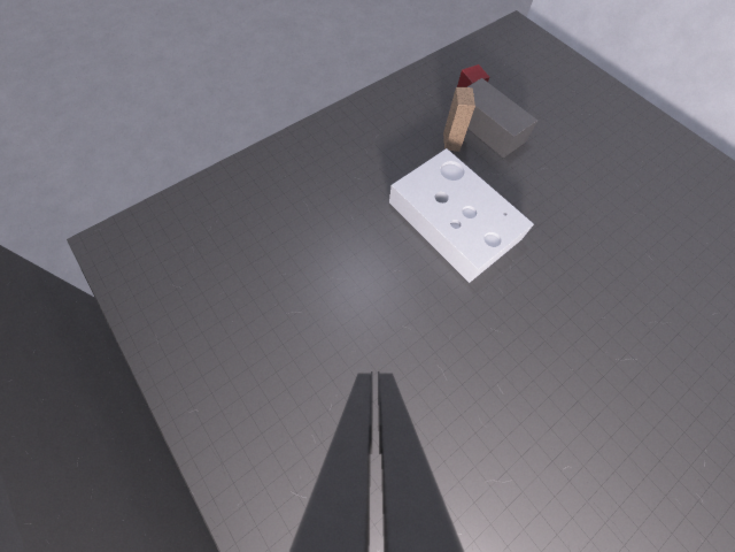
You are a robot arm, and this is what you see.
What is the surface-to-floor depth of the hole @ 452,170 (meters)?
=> roughly 0.006 m
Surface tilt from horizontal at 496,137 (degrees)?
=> roughly 90 degrees
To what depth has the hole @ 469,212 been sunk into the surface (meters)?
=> roughly 0.005 m
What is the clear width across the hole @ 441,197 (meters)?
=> roughly 0.019 m
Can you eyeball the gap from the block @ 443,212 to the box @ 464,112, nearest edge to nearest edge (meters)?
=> roughly 0.034 m
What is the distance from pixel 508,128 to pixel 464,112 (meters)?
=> roughly 0.079 m
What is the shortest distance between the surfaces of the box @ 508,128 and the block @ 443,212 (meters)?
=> roughly 0.091 m
